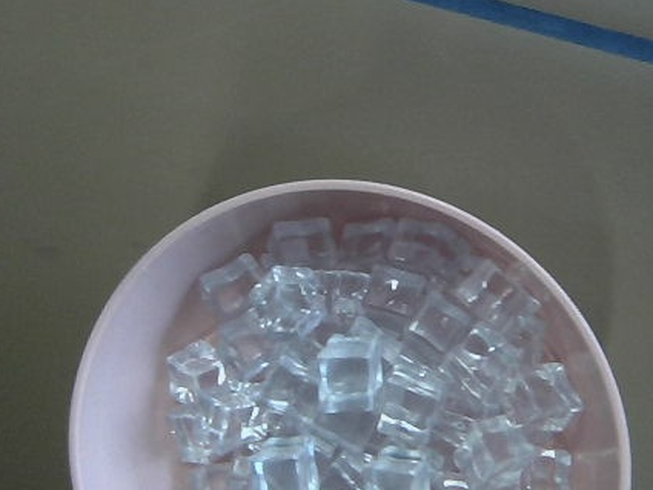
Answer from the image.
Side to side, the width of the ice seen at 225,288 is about 2.7 centimeters.
